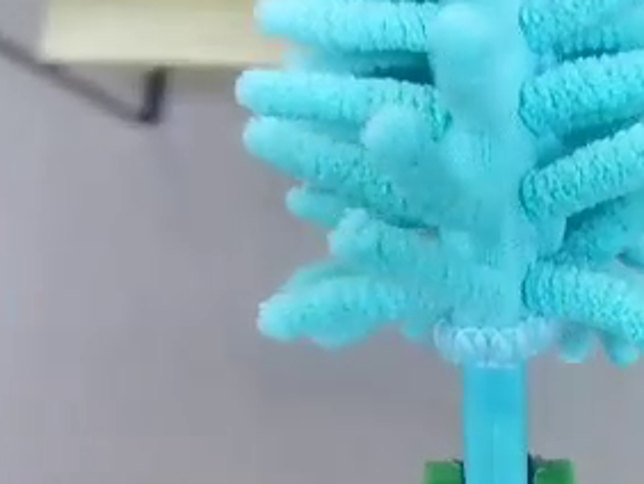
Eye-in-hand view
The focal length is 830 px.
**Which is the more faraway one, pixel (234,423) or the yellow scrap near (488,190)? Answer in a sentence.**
This photo doesn't show any yellow scrap.

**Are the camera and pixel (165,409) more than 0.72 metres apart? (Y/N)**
N

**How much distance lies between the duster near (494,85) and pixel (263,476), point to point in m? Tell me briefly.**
Straight line: 0.427 metres.

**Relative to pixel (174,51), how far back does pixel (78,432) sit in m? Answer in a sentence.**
The gap is 0.151 metres.

